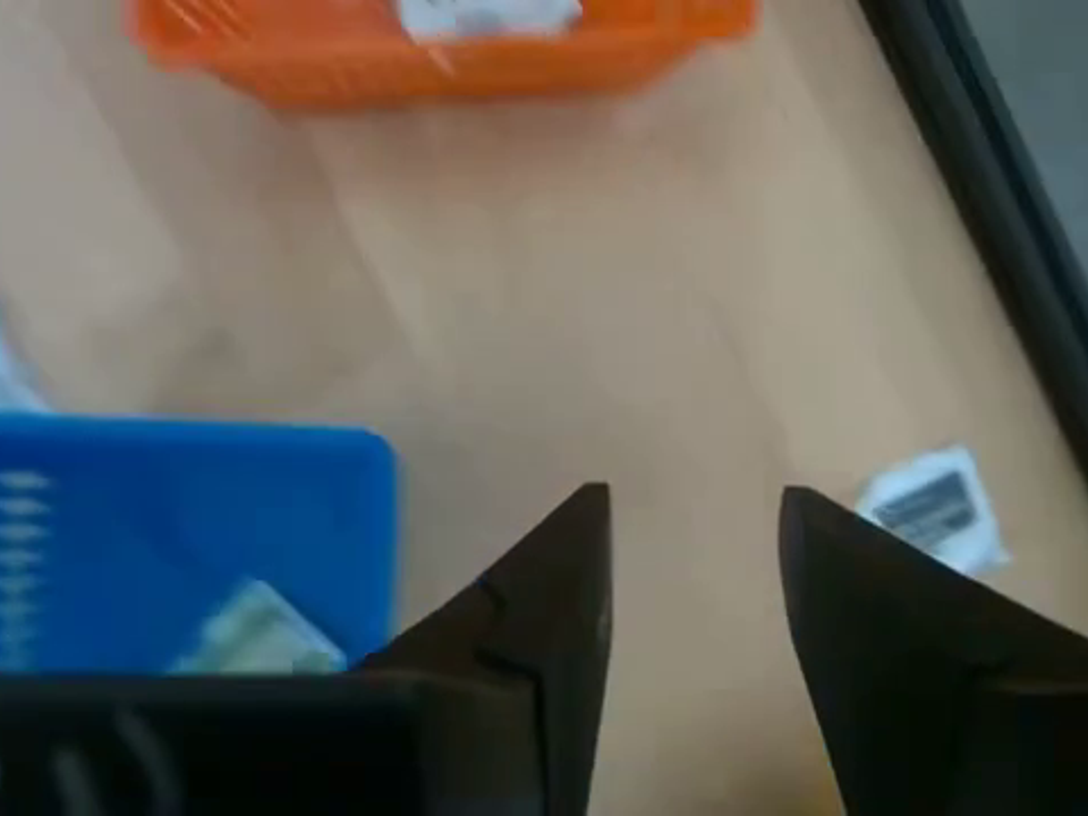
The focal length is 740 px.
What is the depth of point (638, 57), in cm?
20.5
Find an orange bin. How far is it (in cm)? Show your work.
Pixel: (309, 53)
Opposite edges: (150, 54), (685, 54)
Apparent size = 685 - 150 = 535 px
Actual size ≈ 13.3 cm
Distance from the camera = focal length · actual size / apparent size = 740 · 13.3 / 535 = 18.4 cm
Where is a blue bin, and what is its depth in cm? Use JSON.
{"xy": [87, 529], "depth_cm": 21.0}
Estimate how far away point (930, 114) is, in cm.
26.0
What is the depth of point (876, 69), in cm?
26.1
